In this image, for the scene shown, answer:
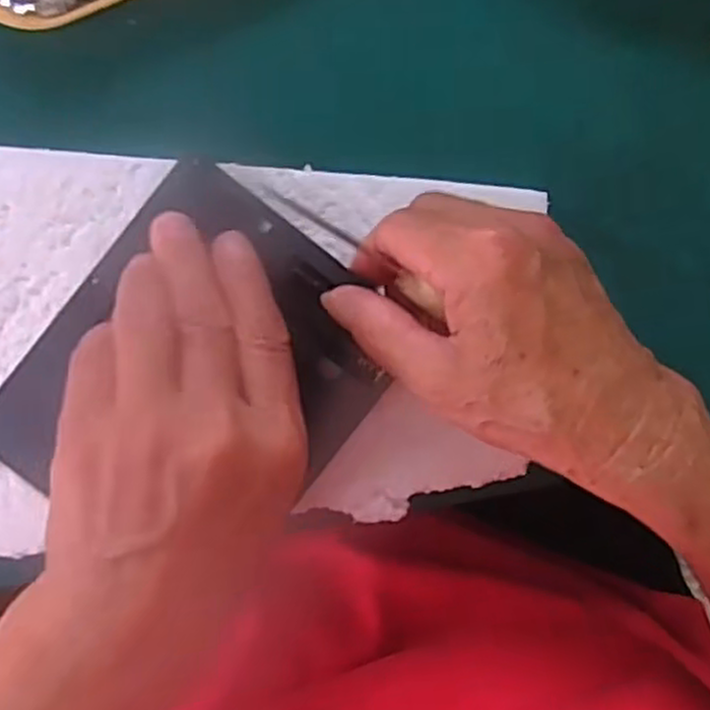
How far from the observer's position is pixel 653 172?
31.3cm

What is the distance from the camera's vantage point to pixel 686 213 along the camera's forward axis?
311 millimetres

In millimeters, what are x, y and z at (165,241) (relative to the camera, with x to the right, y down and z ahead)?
(-66, -42, 288)

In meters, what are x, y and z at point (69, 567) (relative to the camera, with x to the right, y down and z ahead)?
(-0.079, 0.059, 0.245)

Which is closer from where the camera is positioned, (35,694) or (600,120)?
(35,694)

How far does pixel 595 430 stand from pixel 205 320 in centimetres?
13.3

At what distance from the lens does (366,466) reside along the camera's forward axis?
1.045 feet

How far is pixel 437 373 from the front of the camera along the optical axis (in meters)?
0.252

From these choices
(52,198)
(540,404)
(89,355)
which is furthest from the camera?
(52,198)

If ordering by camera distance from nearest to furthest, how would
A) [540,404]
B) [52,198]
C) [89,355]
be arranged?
[540,404] < [89,355] < [52,198]

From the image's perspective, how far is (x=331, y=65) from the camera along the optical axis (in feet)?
1.048

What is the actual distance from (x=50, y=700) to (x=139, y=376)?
9.0 centimetres

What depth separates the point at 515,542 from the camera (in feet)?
1.305

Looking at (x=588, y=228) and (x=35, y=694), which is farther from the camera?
(x=588, y=228)

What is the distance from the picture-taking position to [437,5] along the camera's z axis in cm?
31.3

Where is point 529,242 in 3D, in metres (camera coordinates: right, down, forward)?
(0.055, -0.035, 0.232)

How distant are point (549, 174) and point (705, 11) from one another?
0.100 m

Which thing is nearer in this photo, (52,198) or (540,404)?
(540,404)

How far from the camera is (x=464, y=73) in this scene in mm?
319

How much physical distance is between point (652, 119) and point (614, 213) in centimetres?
4.5

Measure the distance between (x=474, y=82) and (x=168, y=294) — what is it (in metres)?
0.157

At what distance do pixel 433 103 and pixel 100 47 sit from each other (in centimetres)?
13.6

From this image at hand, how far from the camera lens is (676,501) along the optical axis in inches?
9.40
